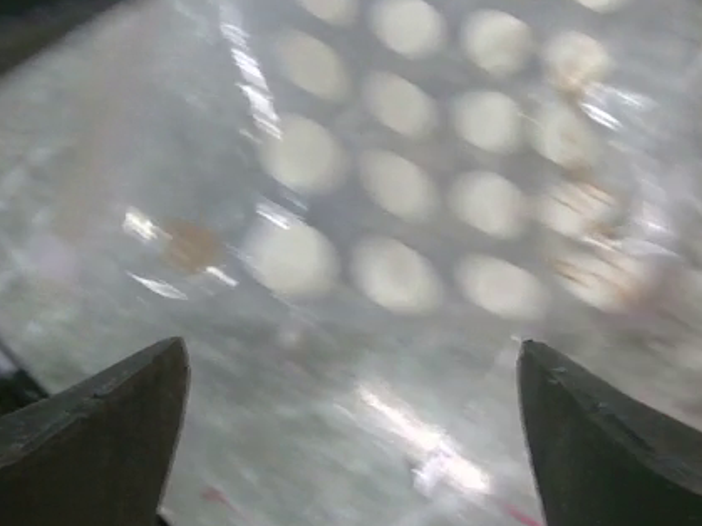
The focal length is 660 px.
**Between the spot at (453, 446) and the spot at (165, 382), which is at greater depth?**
spot at (453, 446)

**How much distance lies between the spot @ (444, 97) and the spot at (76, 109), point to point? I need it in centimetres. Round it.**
26

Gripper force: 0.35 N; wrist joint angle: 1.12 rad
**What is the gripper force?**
0.35 N

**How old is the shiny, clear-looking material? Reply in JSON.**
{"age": null, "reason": "can't tell from a photo"}

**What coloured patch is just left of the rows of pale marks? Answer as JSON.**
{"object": "brownish-orange patch", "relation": "left of", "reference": "rows of pale marks"}

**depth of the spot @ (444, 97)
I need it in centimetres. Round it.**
34

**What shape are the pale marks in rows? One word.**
Oval

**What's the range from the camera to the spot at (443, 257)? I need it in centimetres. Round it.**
33

